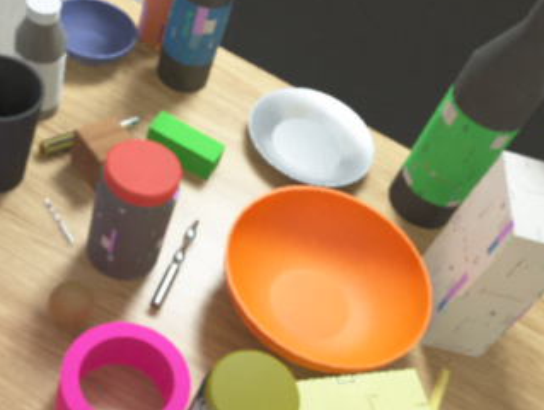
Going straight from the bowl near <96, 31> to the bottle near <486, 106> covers 0.439 meters.
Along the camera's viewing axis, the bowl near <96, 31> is 0.923 meters out.
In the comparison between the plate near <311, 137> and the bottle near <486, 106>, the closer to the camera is the bottle.
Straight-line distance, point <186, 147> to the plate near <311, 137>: 0.165 meters.
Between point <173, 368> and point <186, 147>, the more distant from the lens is point <186, 147>.
